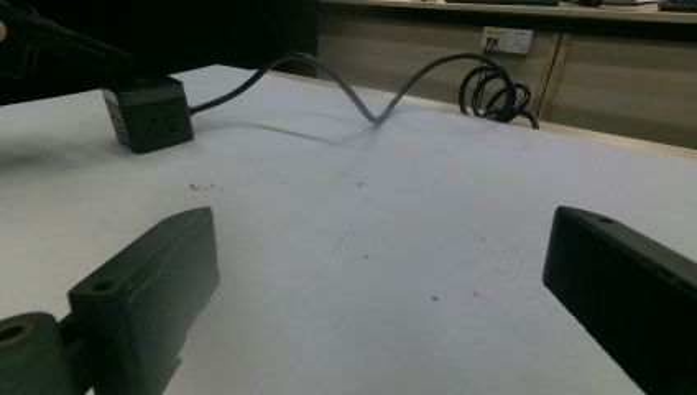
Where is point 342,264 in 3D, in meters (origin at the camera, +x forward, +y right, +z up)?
(0.204, -0.002, -0.038)

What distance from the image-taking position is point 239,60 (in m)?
1.161

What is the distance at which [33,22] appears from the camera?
0.855 feet

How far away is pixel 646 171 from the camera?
306 mm

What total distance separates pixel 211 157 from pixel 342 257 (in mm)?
180

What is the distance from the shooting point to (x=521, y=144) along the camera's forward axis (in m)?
0.354

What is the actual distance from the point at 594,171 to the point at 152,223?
0.351m

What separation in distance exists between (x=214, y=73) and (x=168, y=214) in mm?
432

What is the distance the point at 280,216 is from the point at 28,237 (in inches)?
6.11

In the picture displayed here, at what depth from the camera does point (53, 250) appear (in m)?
0.210

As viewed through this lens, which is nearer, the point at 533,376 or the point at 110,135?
the point at 533,376

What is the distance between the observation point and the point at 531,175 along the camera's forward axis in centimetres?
29.8

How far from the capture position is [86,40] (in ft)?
0.948

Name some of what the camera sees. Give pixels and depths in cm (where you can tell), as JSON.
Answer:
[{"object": "cable", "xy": [375, 119]}, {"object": "cube", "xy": [150, 114], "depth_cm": 31.8}, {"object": "wall outlet", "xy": [507, 40], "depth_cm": 127.2}]

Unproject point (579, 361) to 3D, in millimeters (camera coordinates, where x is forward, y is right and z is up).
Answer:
(153, 100, -70)

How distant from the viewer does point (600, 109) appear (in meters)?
1.264

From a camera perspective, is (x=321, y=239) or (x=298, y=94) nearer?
(x=321, y=239)

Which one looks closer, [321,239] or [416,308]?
[416,308]
